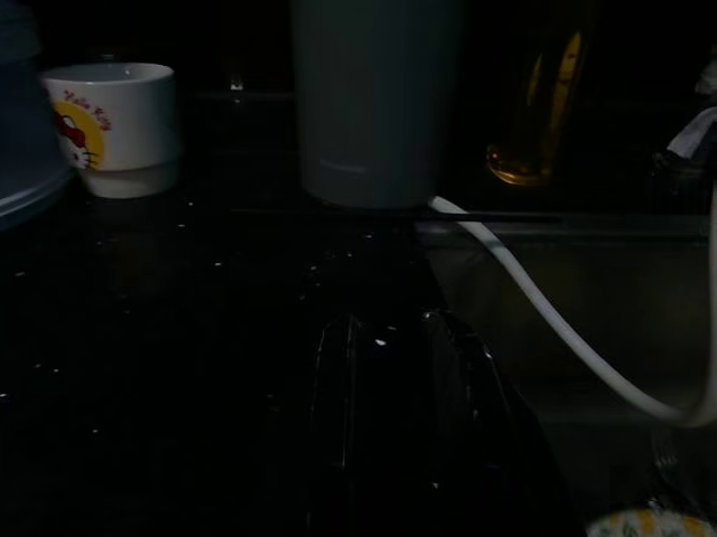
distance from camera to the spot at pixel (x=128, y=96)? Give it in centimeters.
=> 29.3 cm
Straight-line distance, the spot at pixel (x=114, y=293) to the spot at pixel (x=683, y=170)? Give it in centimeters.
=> 45.8 cm
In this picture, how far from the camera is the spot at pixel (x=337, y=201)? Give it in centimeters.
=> 32.9 cm
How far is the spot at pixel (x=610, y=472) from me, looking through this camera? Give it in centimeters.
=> 40.8 cm
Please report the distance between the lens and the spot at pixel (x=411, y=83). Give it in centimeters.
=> 28.1 cm
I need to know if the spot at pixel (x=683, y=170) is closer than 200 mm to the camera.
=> No
